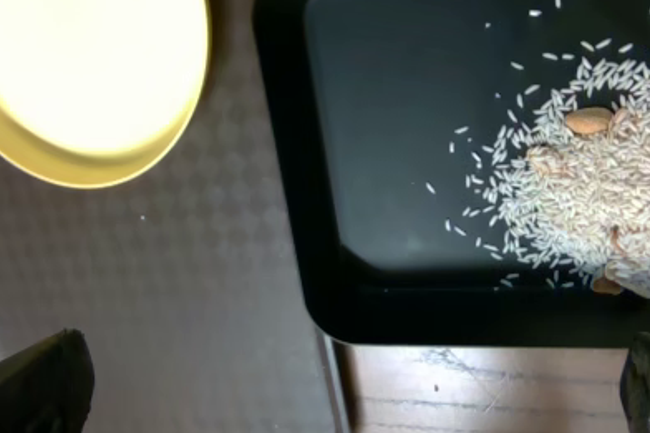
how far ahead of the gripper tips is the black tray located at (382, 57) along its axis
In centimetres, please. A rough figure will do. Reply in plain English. Looking down the gripper's axis, the fingertips are behind the black tray located at (382, 57) by 20 cm.
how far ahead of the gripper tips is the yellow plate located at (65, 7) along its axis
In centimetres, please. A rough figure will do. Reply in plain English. Looking down the gripper's axis, the fingertips are behind the yellow plate located at (65, 7) by 24 cm.
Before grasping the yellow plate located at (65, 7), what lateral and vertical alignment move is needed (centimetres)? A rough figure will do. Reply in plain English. The in-plane displacement between the gripper axis and the yellow plate located at (65, 7) amounts to 16 cm left and 4 cm up.
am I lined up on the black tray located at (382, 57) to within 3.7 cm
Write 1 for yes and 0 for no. 1
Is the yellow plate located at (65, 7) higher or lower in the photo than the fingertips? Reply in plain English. The yellow plate located at (65, 7) is higher in the photo.
